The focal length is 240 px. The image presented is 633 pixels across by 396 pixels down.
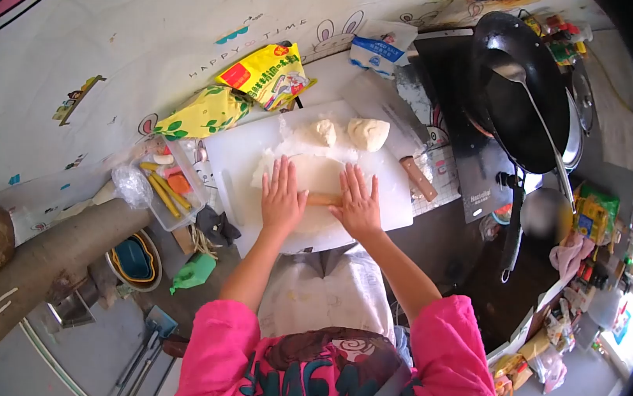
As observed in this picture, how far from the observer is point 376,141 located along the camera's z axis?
47.5 centimetres

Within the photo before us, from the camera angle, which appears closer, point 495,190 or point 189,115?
point 189,115

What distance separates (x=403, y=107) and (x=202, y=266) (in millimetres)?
1150

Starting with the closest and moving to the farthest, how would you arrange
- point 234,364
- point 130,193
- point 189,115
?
1. point 234,364
2. point 189,115
3. point 130,193

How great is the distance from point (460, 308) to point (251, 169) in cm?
48.8

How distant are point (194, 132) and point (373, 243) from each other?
1.291 feet

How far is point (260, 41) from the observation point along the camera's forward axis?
0.295 metres

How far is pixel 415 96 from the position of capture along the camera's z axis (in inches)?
19.65

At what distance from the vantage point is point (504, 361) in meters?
0.756

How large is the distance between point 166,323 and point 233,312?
161.4 centimetres

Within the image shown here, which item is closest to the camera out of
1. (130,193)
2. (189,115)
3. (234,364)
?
(234,364)

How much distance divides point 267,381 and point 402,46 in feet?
2.012

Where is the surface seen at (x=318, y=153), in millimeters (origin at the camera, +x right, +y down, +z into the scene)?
(5, -95, 515)

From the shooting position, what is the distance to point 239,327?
0.273 m

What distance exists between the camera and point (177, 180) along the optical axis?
50.6 cm

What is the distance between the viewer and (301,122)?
49.8 cm

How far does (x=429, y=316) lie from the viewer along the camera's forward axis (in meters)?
0.284

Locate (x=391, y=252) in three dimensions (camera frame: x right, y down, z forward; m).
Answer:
(0.138, 0.098, 0.417)

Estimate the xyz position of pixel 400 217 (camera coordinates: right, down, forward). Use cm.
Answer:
(20.1, 4.5, 54.7)

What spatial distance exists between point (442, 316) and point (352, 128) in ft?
1.241

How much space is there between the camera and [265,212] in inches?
19.12

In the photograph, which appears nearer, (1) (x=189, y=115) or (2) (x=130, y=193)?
(1) (x=189, y=115)

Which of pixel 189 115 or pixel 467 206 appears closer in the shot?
pixel 189 115
